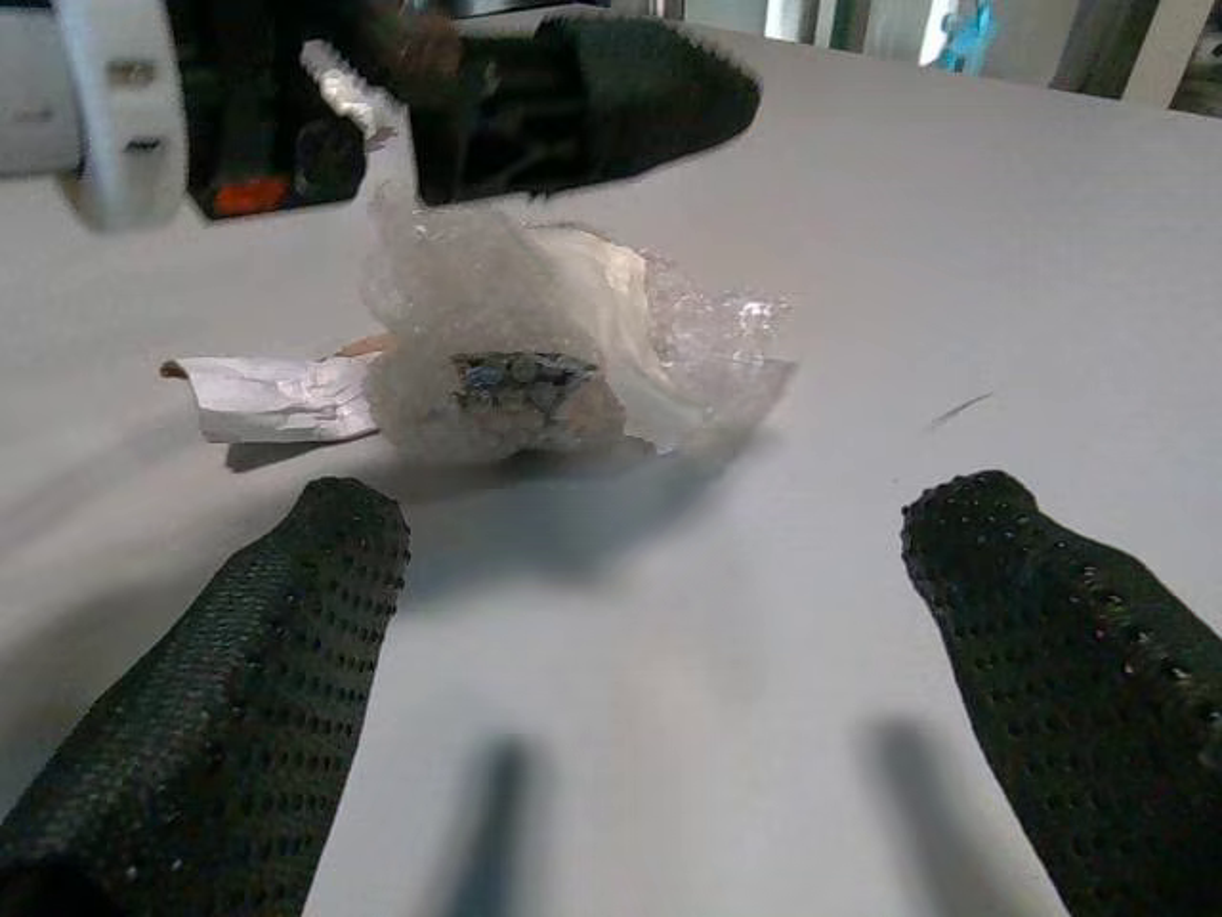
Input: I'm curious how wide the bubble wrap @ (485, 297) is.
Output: 0.062 m
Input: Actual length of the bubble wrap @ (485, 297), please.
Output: My estimate is 0.121 m.
